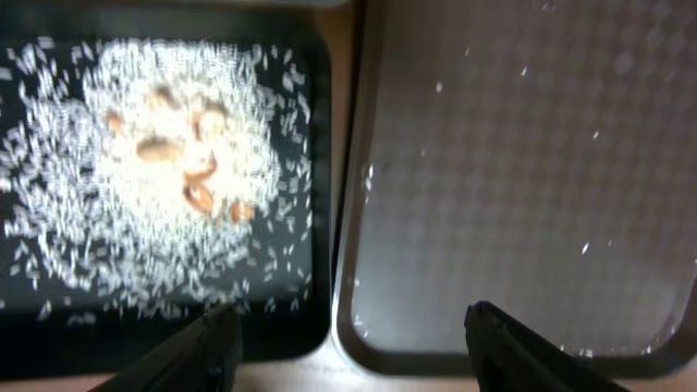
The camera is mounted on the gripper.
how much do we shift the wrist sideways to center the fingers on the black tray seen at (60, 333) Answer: To be in line with the black tray seen at (60, 333), the fingertips should slide 17.9 cm to the left.
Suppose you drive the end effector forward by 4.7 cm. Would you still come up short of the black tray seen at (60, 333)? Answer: yes
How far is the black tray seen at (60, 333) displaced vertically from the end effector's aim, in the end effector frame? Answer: To bring the jaws onto the black tray seen at (60, 333) vertically in the wrist view, the gripper should travel 9.9 cm down.
